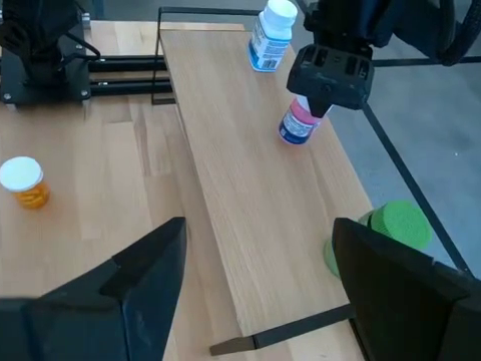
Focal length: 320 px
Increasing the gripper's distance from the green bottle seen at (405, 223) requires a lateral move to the left.
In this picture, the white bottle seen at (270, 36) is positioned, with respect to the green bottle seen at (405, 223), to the left.
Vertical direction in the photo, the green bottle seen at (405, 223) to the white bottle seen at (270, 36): up.
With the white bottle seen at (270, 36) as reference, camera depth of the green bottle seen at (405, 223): closer.
